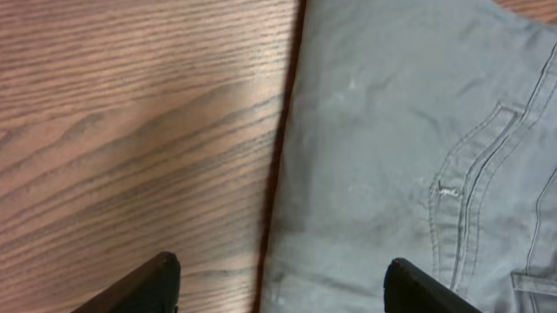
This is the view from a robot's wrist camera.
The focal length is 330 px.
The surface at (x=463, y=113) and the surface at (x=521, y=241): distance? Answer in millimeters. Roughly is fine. The real-world distance between the surface at (x=463, y=113) and the surface at (x=521, y=241) is approximately 123mm.
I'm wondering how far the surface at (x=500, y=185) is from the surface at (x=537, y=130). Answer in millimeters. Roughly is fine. The 3D distance between the surface at (x=537, y=130) and the surface at (x=500, y=185) comes to 52mm.
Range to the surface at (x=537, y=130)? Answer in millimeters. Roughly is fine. The surface at (x=537, y=130) lies at roughly 252mm from the camera.
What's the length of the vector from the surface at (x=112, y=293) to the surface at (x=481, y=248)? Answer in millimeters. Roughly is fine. Taking depth into account, the surface at (x=112, y=293) and the surface at (x=481, y=248) are 281mm apart.
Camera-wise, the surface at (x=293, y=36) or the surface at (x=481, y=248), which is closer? Between the surface at (x=293, y=36) and the surface at (x=481, y=248), the one closer to the camera is the surface at (x=293, y=36).
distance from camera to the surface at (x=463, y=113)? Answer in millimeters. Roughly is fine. The range from the camera to the surface at (x=463, y=113) is 243mm.
